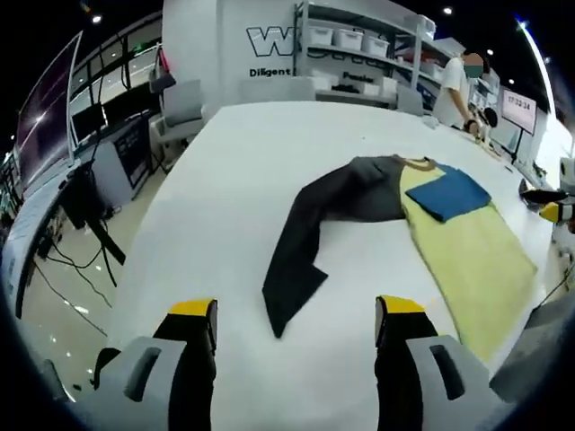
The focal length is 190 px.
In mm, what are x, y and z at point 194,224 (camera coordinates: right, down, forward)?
(-133, 12, 236)

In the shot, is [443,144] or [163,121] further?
[163,121]

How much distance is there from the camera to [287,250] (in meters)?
0.193

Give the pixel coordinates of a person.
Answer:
[454,85]

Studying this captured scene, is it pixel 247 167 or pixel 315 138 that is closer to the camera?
pixel 247 167

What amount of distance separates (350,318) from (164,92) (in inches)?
94.98

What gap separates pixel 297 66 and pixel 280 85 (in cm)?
159.2

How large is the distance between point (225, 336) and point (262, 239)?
4.62 inches

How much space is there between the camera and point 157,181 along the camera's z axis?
173.1 centimetres

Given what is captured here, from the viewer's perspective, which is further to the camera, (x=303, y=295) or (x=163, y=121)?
(x=163, y=121)

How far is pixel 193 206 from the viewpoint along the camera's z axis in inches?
10.30

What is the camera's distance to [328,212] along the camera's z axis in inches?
9.91

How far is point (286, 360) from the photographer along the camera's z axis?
125 millimetres

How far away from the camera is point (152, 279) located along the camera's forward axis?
0.170 metres

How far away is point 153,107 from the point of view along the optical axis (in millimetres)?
1581

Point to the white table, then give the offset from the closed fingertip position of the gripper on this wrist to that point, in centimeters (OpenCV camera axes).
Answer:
(216, 180), offset (-13.0, -11.3, 18.9)

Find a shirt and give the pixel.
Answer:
[476,256]

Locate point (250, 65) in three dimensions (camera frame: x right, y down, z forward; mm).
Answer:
(-538, -1945, 1860)

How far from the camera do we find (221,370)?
113 millimetres

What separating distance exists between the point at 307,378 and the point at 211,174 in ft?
1.117
